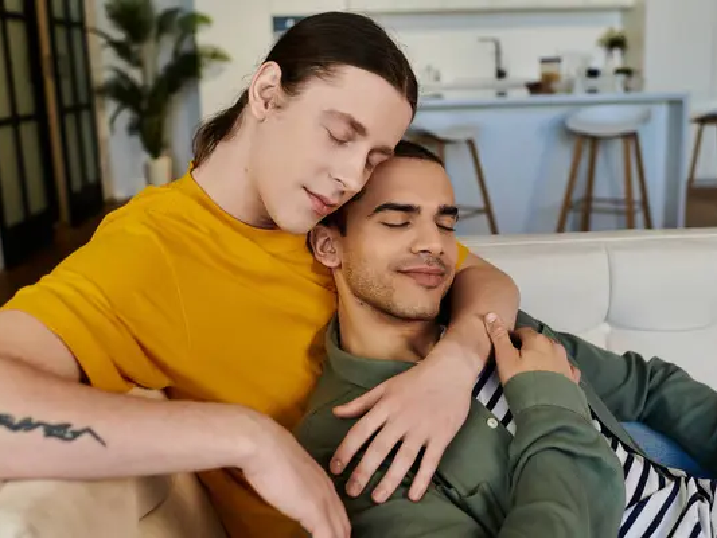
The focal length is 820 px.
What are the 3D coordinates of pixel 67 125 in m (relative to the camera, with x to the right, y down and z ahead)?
(-2.25, -1.11, 6.35)

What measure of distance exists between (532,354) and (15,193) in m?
4.85

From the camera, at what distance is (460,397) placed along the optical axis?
3.46 feet

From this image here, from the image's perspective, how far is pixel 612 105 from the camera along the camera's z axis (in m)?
4.56

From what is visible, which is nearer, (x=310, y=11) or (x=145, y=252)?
(x=145, y=252)

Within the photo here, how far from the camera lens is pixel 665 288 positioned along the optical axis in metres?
1.62

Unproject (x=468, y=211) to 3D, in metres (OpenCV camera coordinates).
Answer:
(0.65, -0.34, 4.82)

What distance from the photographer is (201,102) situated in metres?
6.84

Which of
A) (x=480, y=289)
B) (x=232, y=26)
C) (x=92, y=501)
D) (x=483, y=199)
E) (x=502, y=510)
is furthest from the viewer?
(x=232, y=26)

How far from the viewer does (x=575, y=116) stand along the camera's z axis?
4480 millimetres

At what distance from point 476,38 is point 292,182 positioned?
252 inches

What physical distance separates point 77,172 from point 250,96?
584cm

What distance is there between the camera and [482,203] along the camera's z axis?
192 inches

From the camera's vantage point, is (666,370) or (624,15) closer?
(666,370)

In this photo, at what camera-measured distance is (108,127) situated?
24.4 feet

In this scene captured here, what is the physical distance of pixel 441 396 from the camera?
1.04m

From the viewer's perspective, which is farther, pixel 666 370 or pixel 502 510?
pixel 666 370

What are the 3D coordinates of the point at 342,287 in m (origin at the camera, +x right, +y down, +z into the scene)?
(-0.02, 0.03, 1.25)

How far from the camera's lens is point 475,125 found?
15.1 feet

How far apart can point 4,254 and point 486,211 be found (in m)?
2.89

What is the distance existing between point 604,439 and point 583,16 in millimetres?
6670

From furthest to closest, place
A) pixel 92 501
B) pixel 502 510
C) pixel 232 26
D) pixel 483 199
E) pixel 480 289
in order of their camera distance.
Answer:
pixel 232 26 > pixel 483 199 > pixel 480 289 > pixel 502 510 > pixel 92 501

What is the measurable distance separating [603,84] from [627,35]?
7.77 ft
